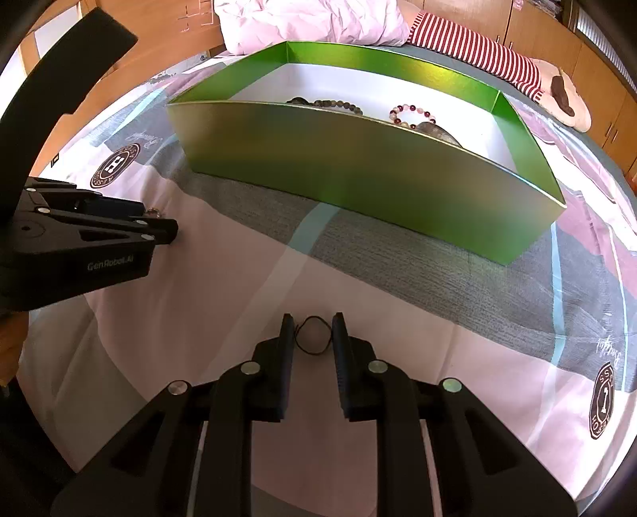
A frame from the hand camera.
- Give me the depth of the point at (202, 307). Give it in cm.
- roughly 13 centimeters
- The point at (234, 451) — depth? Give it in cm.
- roughly 4 centimeters
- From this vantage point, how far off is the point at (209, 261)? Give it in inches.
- roughly 6 inches
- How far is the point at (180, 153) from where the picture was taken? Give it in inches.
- roughly 8 inches
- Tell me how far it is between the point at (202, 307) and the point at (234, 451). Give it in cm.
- roughly 10 centimeters
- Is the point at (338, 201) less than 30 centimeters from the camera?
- yes
